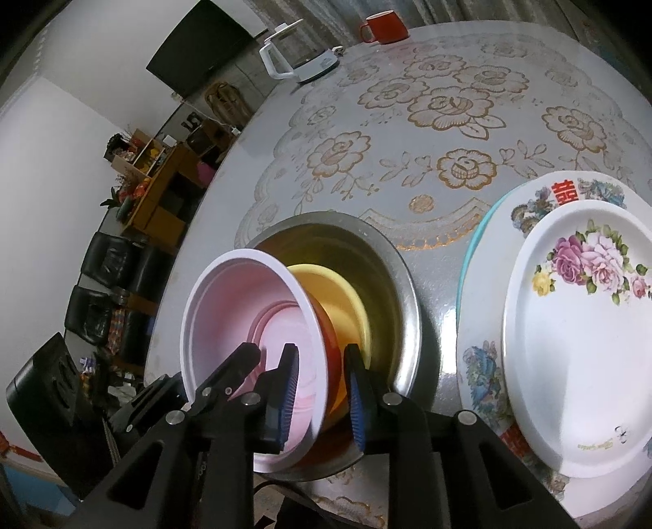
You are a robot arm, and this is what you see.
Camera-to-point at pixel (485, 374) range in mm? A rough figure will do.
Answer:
Estimated at 92 mm.
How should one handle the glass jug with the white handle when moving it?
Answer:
It should be lifted gently by its handle and kept upright, as the glass may break if knocked.
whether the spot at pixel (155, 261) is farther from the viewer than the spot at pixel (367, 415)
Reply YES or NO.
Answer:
YES
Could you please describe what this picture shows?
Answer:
The picture shows a robotic gripper above a table with a floral-patterned covering, on which nested bowls, floral plates, a red mug and a glass jug with a white handle are placed, with a room containing dark chairs and a wall-mounted screen in the background.
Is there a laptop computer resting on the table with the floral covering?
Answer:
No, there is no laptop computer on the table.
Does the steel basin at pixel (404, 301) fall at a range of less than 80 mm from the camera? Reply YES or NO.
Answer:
NO
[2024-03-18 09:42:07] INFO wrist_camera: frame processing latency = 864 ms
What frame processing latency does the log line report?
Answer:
864 ms
